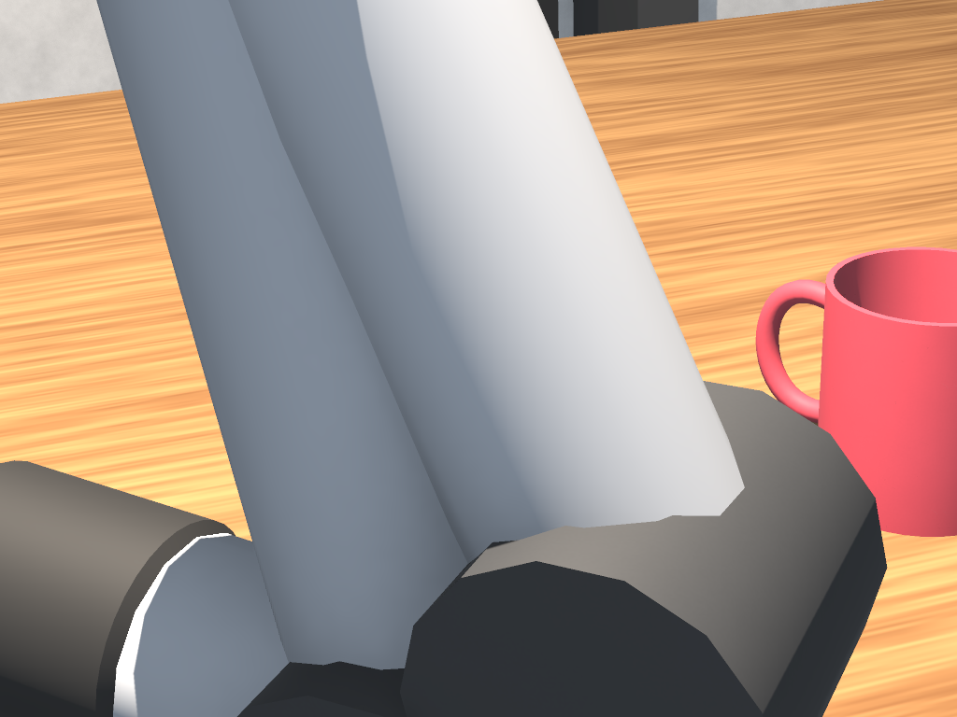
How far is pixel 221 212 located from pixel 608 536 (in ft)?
0.310

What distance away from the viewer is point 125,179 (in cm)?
112.7

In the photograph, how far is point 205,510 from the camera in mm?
723

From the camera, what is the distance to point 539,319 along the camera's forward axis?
1.021 ft

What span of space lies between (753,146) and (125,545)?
0.813 m

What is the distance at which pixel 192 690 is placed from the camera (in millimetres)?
381

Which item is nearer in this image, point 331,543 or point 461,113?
point 461,113

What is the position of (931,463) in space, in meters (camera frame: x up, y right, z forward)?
(-0.041, 0.177, 0.669)

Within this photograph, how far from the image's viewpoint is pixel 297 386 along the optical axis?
33.1 cm

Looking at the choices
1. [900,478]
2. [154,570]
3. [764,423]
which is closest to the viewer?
[764,423]

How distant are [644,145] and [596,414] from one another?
0.858 m

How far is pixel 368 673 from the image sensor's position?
1.147 feet

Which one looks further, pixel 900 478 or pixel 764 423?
pixel 900 478

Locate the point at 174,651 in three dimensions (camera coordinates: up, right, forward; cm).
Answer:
(-6.6, -6.8, 38.5)

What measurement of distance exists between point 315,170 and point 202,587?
121mm

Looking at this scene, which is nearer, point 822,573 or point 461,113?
point 461,113

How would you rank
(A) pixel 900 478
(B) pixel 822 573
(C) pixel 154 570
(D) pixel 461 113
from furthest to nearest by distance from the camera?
(A) pixel 900 478
(C) pixel 154 570
(B) pixel 822 573
(D) pixel 461 113

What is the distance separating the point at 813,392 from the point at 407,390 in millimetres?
509

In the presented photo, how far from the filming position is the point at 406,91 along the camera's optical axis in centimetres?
30.1

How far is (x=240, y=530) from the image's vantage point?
2.319ft

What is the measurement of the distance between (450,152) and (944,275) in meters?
0.460

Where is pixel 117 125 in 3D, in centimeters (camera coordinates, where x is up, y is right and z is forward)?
(16.9, -26.1, 124.0)

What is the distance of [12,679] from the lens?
399 millimetres
